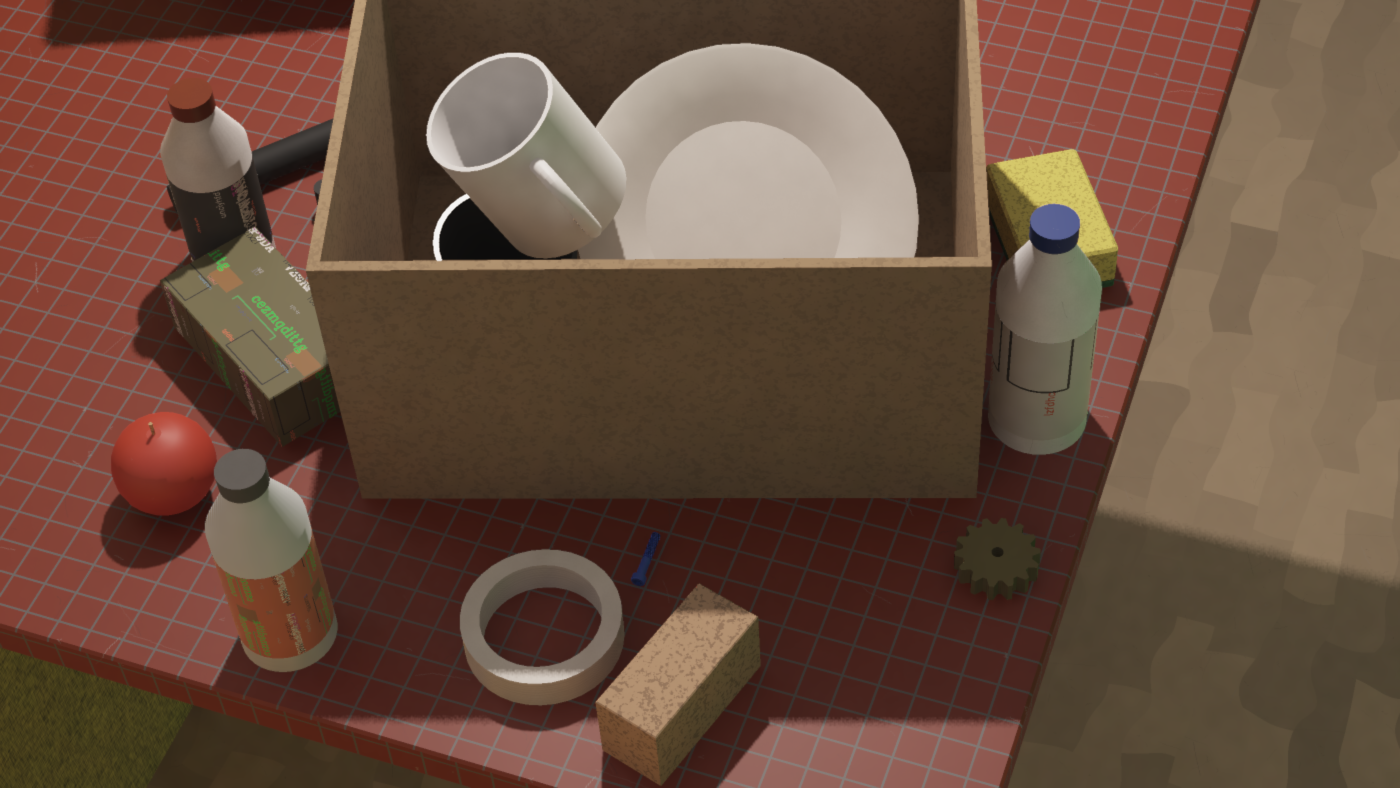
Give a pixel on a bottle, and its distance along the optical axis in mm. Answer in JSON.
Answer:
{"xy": [210, 171], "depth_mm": 1663}

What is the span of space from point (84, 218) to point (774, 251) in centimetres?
53.1

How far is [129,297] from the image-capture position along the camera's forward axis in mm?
1746

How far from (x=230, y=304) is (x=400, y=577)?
0.23 meters

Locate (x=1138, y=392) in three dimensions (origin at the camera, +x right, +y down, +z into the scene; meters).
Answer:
(0.502, -0.002, 2.835)

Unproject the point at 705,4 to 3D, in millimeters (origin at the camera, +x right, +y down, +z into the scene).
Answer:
(4, -262, 1669)

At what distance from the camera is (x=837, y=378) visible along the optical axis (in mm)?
1511

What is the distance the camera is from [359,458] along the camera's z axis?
158.8cm

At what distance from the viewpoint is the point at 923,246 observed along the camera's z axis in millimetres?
1738

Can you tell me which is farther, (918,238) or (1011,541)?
(918,238)

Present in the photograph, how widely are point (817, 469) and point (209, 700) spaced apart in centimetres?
40.8

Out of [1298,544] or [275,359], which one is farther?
[1298,544]

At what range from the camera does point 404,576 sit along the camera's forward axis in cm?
157.9

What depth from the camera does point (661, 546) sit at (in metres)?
1.58

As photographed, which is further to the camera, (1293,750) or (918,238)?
(1293,750)

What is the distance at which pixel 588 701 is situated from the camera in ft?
4.96

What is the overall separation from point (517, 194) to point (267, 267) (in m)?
0.27

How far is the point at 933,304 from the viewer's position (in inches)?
57.35
